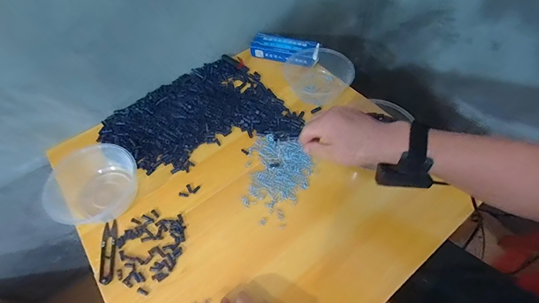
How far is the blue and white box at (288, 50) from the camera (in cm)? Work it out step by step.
Endpoints: (250, 43), (318, 55)
True span ≈ 16.1 cm
Span in the image = √((318 − 250)² + (55 − 43)²) = 69 px
Focal length ≈ 290 px
Distance = focal length × true span / span in the image = 290 × 16.1 / 69 = 67.7 cm
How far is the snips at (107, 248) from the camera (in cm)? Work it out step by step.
Endpoints: (113, 220), (105, 285)
True span ≈ 10.4 cm
Span in the image = √((113 − 105)² + (285 − 220)²) = 65 px
Distance = focal length × true span / span in the image = 290 × 10.4 / 65 = 46.4 cm
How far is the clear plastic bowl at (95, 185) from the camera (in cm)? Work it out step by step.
Endpoints: (44, 184), (137, 184)
True span ≈ 15.5 cm
Span in the image = 137 − 44 = 93 px
Distance = focal length × true span / span in the image = 290 × 15.5 / 93 = 48.3 cm
